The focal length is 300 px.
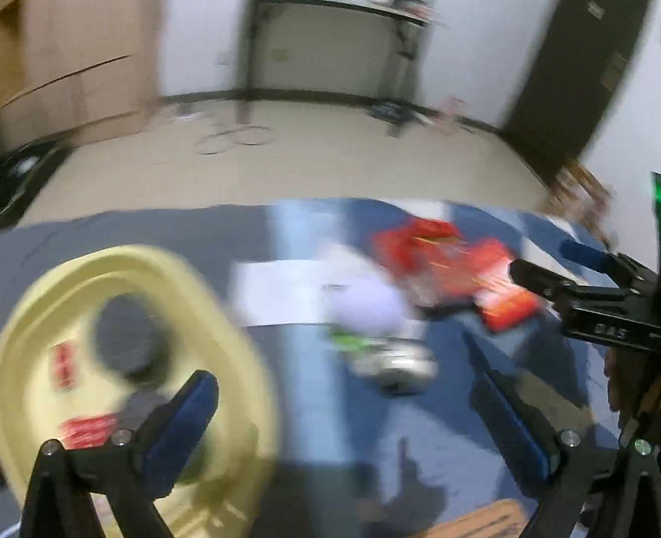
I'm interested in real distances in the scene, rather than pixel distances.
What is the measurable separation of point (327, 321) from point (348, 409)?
73mm

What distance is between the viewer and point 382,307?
0.733ft

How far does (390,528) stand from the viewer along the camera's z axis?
0.502ft

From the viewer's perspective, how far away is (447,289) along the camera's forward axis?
0.760 ft

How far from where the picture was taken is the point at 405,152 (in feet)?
4.63

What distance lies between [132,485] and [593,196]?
1456 millimetres

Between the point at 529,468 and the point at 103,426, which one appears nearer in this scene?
the point at 529,468

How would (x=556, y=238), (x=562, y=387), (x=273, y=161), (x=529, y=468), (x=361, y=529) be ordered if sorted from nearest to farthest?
(x=529, y=468)
(x=361, y=529)
(x=562, y=387)
(x=556, y=238)
(x=273, y=161)

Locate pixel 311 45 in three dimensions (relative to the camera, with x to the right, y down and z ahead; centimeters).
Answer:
(-12.1, -125.5, 137.2)

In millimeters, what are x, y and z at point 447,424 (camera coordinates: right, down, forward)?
(92, 122, 204)

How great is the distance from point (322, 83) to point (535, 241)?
5.438ft

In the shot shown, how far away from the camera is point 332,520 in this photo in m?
0.15

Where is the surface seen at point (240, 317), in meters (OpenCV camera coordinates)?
(-0.072, 0.038, 0.235)

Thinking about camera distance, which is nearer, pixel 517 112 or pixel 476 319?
pixel 476 319

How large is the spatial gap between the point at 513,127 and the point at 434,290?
2.26m

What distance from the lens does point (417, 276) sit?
25.4 centimetres

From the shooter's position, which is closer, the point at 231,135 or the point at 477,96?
the point at 231,135

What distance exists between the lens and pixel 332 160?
122.4 cm

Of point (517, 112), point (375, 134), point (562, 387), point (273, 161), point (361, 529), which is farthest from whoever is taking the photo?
point (517, 112)

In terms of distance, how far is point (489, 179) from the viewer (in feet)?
4.73

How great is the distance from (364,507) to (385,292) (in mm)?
163

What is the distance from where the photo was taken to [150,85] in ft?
3.86

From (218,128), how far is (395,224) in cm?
128.3
